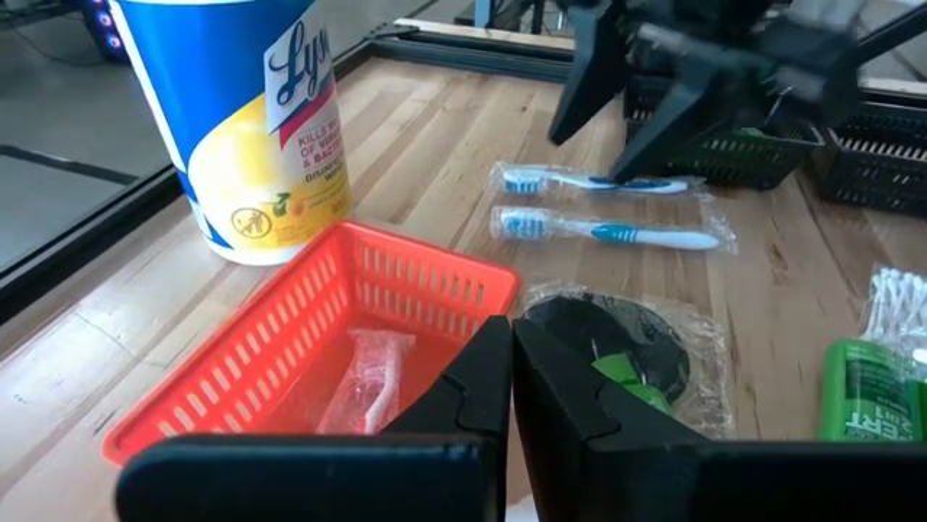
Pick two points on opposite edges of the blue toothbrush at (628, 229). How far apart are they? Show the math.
Actual span ≈ 16.4 cm
Endpoints: (493, 221), (711, 235)
Span in pixels = √((711 - 493)² + (235 - 221)²) = 218 px
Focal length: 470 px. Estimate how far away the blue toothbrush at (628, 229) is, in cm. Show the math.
Depth = focal length × actual span / span in pixels = 470 × 16.4 / 218 = 35.4 cm
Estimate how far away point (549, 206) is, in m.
0.380
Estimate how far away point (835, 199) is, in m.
0.392
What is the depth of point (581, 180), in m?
0.399
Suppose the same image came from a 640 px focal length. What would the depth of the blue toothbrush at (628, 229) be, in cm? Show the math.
Depth = focal length × actual span / span in pixels = 640 × 16.4 / 218 = 48.1 cm
